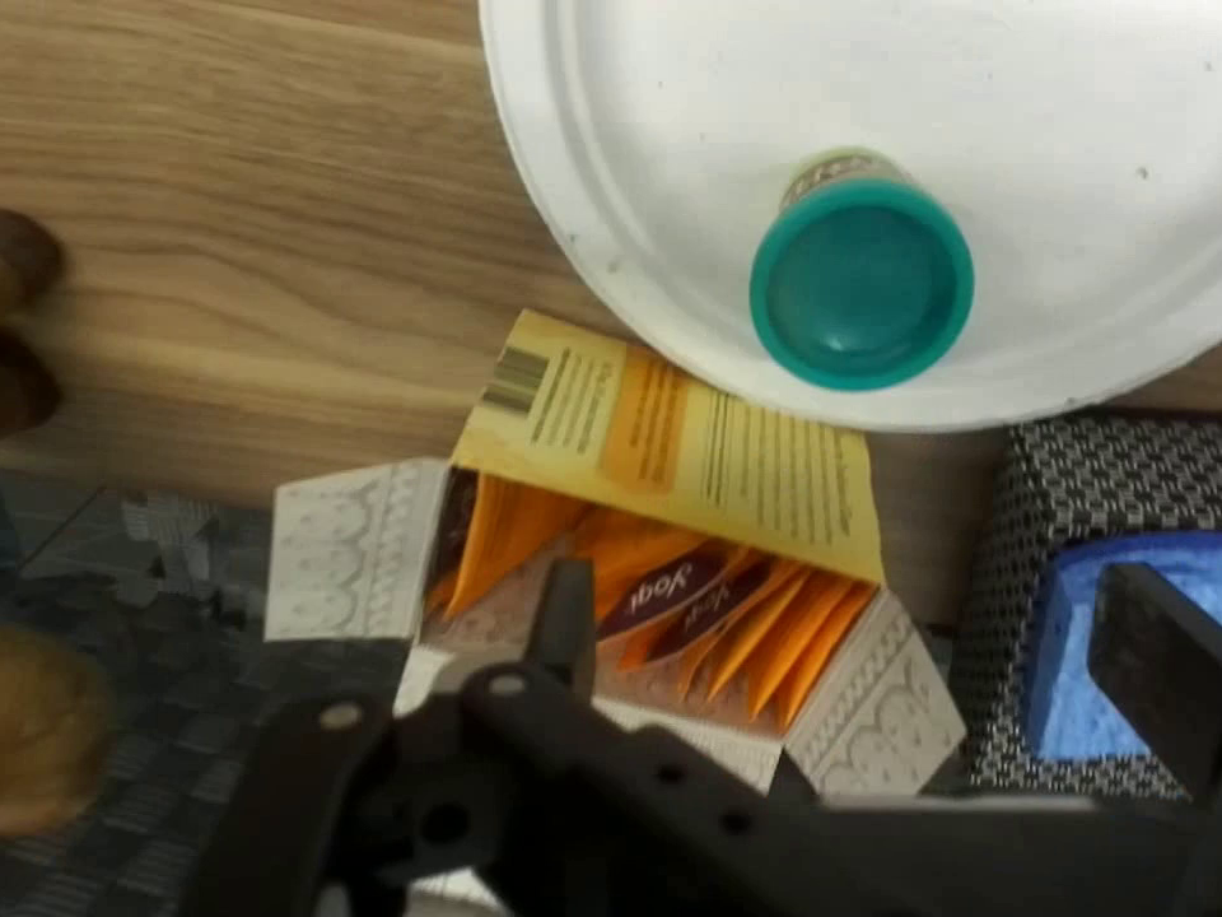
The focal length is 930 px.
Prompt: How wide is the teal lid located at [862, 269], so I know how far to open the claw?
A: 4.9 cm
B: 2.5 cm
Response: A

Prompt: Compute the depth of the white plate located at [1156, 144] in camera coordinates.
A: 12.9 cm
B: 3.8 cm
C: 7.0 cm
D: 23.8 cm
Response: D

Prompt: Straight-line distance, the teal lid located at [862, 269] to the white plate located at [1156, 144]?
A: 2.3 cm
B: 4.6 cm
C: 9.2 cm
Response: C

